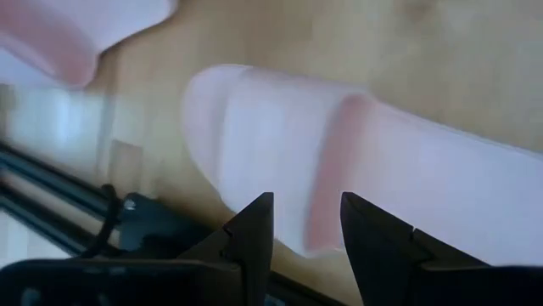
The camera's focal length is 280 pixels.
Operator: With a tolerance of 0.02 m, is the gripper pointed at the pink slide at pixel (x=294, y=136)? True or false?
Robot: true
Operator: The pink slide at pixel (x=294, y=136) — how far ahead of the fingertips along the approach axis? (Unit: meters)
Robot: The pink slide at pixel (x=294, y=136) is 0.063 m ahead.
